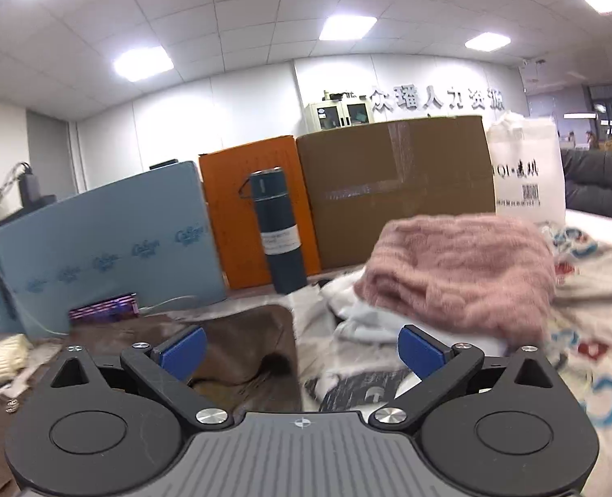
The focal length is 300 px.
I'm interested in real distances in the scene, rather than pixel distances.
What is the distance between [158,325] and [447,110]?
4.954 metres

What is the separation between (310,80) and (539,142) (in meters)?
3.849

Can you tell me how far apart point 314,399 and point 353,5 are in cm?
336.7

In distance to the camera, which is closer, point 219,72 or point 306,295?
point 306,295

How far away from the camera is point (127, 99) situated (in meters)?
3.359

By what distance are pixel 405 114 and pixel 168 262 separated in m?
4.364

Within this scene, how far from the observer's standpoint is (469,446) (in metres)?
0.042

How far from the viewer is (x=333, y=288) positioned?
36.6cm

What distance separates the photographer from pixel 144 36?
203.4 centimetres

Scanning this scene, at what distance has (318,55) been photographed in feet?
11.996

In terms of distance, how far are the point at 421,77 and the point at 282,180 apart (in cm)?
459.0

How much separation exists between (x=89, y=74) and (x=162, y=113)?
132.4 centimetres

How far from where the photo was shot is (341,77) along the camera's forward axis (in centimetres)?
377.7

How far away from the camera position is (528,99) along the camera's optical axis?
4.063 metres

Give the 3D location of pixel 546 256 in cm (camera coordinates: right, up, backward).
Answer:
(23.8, -0.6, -23.2)

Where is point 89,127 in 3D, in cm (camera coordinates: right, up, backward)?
(-311.8, 178.6, -332.5)

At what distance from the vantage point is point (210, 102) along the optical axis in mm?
3618

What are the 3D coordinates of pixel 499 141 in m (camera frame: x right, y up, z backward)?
(0.457, 0.255, -0.579)

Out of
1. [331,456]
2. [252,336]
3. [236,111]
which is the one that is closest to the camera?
[331,456]

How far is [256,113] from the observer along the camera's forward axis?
3.762m

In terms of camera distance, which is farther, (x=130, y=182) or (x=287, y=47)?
(x=287, y=47)

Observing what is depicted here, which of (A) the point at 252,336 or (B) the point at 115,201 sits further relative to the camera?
(B) the point at 115,201

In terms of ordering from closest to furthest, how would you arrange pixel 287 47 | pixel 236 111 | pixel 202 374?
1. pixel 202 374
2. pixel 287 47
3. pixel 236 111
